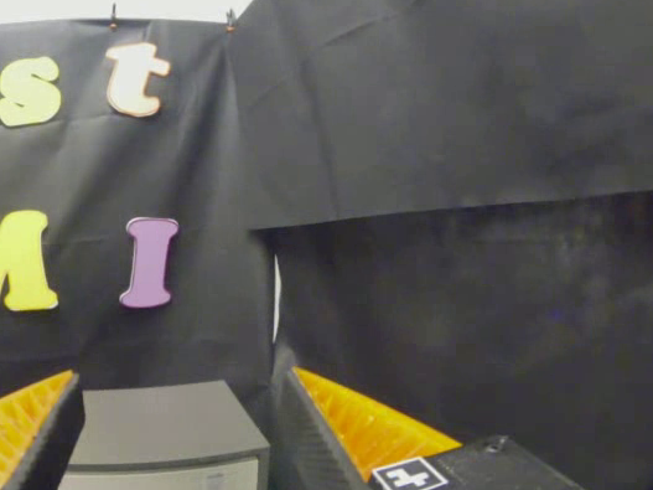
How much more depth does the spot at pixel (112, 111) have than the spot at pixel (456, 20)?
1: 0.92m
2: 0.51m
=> 2: 0.51m
